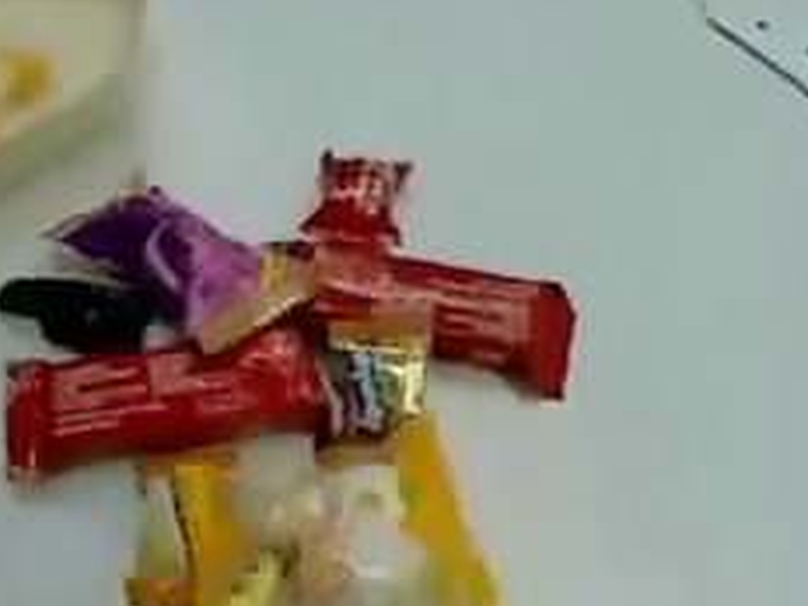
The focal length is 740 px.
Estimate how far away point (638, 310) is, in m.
0.221
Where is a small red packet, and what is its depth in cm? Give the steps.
Position in the image: (166, 401)
Endpoints: (157, 348), (169, 449)
Apparent size = sqrt((169 - 157)^2 + (449 - 348)^2) = 102 px
Actual size ≈ 2.6 cm
Distance from the camera = focal length * actual size / apparent size = 740 * 2.6 / 102 = 18.9 cm
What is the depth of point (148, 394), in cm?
18.1
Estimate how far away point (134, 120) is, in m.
0.273
